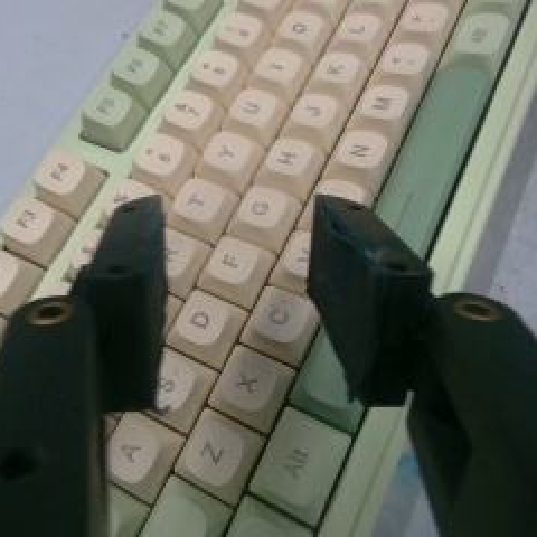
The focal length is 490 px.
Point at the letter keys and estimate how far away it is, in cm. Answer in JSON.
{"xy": [231, 262], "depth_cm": 13.7}
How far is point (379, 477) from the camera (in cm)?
11.5
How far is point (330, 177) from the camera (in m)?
0.145
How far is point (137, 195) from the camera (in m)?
0.149
